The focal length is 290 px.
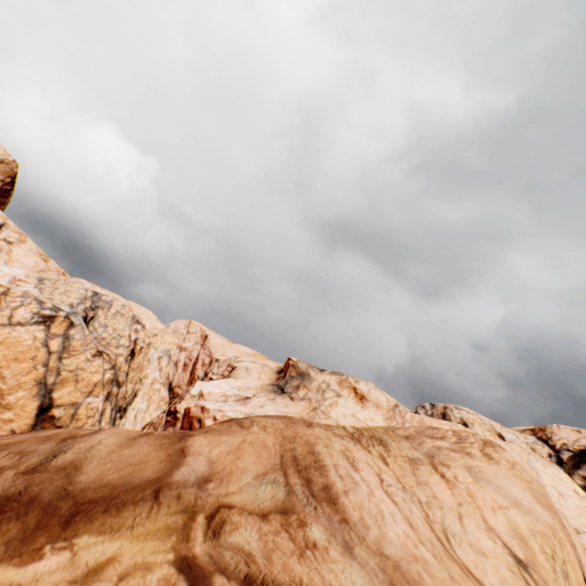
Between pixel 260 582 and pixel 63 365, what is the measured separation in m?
30.9

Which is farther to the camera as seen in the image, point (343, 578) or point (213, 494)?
point (213, 494)

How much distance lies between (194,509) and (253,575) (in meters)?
1.31

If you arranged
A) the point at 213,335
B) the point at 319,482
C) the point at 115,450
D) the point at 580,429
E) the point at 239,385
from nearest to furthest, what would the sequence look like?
the point at 115,450 → the point at 319,482 → the point at 239,385 → the point at 213,335 → the point at 580,429

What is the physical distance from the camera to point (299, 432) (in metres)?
7.34

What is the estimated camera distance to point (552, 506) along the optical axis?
762 centimetres

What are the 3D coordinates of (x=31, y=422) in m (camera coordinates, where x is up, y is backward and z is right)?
(-10.88, -24.59, -21.94)

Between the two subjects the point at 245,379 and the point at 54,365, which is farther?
the point at 245,379

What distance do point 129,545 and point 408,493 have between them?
5.71 metres

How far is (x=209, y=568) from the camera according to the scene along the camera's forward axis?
3654 mm

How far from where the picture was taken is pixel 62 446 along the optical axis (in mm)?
4805

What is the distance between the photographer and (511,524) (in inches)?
249

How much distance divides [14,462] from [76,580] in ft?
6.82

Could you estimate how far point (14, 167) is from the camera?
48938 millimetres

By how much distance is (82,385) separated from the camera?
2764cm

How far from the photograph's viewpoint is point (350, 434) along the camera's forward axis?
9789 mm

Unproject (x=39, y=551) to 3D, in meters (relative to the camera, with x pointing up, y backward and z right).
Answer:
(-2.99, -3.38, -2.92)

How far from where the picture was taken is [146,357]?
4191 centimetres

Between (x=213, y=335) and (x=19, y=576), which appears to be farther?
(x=213, y=335)

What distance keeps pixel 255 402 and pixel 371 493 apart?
28393mm

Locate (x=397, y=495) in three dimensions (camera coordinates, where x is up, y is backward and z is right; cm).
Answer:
(-435, -628, 225)

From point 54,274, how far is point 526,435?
108m

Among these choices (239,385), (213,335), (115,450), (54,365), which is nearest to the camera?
(115,450)
